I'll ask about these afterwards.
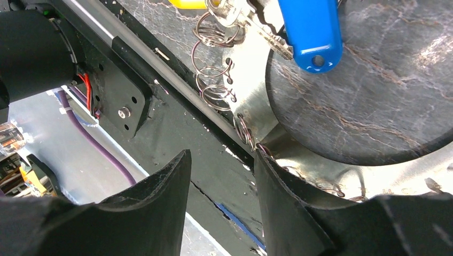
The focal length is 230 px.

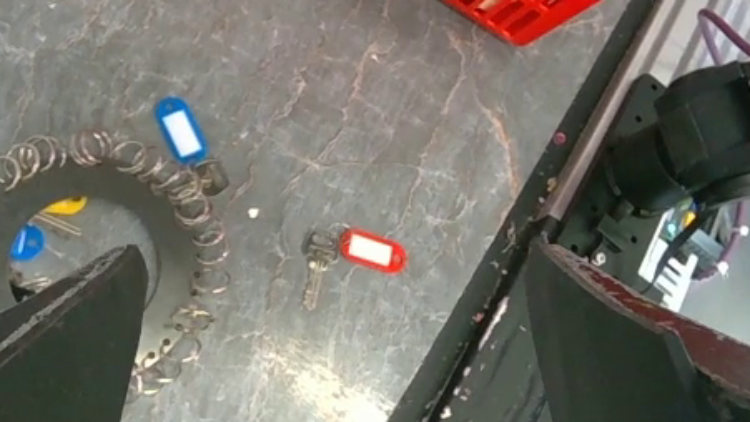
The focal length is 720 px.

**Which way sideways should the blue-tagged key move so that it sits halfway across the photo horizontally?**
Right.

